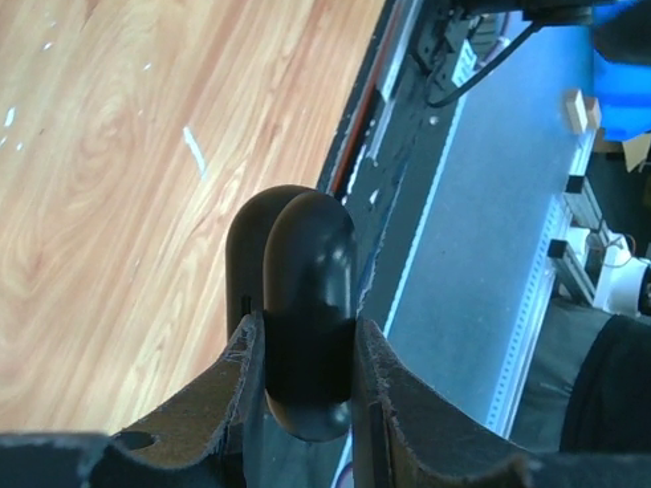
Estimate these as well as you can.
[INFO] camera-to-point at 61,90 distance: 27.5 centimeters
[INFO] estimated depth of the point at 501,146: 68.8 centimeters
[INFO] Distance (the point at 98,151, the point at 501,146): 51.5 centimeters
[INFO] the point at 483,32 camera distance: 58.4 centimeters
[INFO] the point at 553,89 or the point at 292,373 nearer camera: the point at 292,373
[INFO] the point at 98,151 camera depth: 29.4 centimeters
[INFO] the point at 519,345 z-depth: 84.8 centimeters
